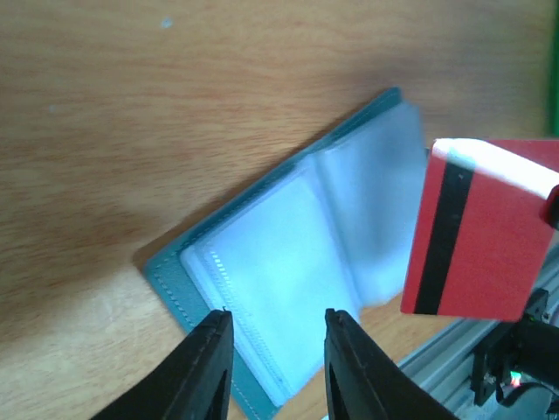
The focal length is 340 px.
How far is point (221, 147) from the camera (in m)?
0.128
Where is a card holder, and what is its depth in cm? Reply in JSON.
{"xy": [315, 238], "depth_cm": 15.4}
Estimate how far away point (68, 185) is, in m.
0.100
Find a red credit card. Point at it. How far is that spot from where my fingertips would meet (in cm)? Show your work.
Where the fingertips would meet: pixel (279, 328), depth ~ 9.5 cm
Red credit card: pixel (482, 240), depth ~ 13.4 cm
Ahead = object depth - fingertip depth = 13.4 - 9.5 = 3.9 cm
Right of the fingertips ~ 8.1 cm
Down from the fingertips ~ -2.1 cm
Distance = sqrt(ahead**2 + right**2 + down**2) = sqrt(3.9**2 + 8.1**2 + (-2.1)**2) = 9.2 cm
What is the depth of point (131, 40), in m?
0.103
